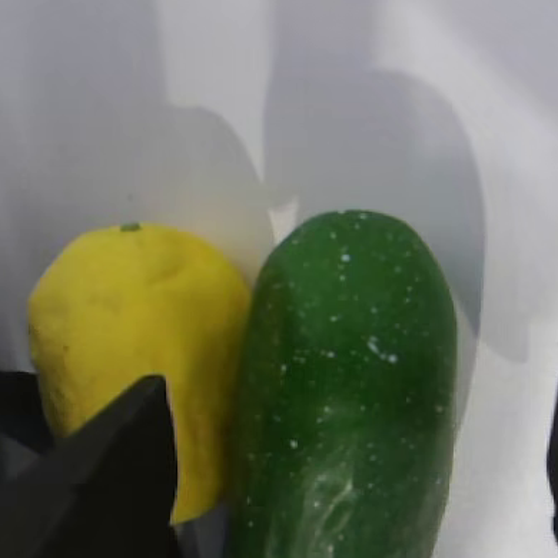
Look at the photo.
Suppose a calibration error shifted a marker from the cucumber to the lemon. In which direction is the shift, right or left? Format: JSON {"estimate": "left"}
If a line-scan sensor read this frame column by column starting from the right edge, which would it capture first, the lemon or the cucumber? Format: JSON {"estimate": "the cucumber"}
